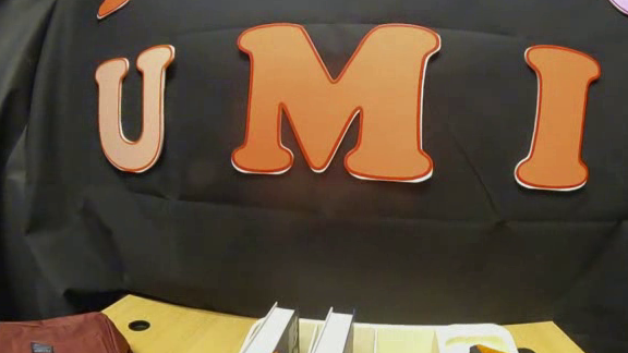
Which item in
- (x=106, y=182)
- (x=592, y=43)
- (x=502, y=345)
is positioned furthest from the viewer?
(x=106, y=182)

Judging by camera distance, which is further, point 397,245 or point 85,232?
point 85,232

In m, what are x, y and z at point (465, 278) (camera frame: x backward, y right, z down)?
(-0.604, 0.287, 0.221)

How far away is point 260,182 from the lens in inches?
24.55

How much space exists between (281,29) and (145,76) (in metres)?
0.306

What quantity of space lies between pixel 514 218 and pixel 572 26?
430 millimetres

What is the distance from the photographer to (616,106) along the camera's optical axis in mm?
453

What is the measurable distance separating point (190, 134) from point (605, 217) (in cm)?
82.4

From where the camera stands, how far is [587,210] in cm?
50.7

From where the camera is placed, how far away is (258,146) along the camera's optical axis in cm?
60.5

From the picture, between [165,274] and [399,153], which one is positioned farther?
[165,274]

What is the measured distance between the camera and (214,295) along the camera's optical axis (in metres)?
0.728

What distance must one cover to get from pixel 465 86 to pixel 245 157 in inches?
15.54

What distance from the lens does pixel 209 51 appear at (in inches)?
23.83

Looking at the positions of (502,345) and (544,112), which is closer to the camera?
(502,345)

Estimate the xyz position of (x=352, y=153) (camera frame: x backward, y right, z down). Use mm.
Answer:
(-572, 63, -44)

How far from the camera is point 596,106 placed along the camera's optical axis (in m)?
0.464

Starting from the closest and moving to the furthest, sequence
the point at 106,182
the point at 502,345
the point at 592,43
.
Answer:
1. the point at 502,345
2. the point at 592,43
3. the point at 106,182

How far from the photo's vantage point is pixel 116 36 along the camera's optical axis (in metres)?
0.643

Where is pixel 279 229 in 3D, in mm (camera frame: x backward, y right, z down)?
(-643, -65, 110)

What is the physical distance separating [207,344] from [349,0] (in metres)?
0.785

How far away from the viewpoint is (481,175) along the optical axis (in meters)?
0.537

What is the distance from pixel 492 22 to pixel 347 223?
1.576 ft
